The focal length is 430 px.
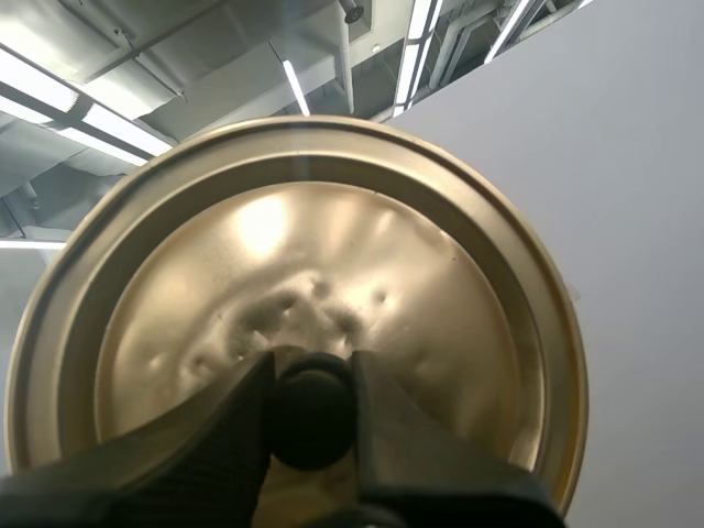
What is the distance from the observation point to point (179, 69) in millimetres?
2458

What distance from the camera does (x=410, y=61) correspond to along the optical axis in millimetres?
2117

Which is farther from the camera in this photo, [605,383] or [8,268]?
[8,268]

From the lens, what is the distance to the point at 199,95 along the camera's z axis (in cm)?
268.8

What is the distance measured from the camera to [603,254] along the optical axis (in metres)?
0.40

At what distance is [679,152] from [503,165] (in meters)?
0.17

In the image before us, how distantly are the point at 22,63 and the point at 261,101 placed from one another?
1.85 meters

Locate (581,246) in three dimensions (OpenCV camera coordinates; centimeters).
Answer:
(21.0, -1.5, 40.2)

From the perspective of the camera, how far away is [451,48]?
2978mm

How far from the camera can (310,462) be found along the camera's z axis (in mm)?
114

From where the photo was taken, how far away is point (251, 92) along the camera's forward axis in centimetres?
285.9

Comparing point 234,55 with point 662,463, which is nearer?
point 662,463

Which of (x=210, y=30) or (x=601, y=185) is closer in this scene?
(x=601, y=185)

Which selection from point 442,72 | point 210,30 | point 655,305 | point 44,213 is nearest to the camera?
point 655,305

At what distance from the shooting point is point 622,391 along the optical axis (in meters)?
0.40

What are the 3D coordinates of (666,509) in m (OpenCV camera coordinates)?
(0.291, 0.235, 0.404)

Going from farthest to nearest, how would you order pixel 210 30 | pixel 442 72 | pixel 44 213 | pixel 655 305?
1. pixel 442 72
2. pixel 44 213
3. pixel 210 30
4. pixel 655 305

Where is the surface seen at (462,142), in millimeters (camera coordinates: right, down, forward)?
(98, -115, 408)

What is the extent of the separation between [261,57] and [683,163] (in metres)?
2.63

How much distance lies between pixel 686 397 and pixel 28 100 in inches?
66.80

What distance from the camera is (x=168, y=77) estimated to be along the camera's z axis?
248.6 cm

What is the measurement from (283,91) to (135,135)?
135.5cm

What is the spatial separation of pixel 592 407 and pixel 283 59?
2776mm
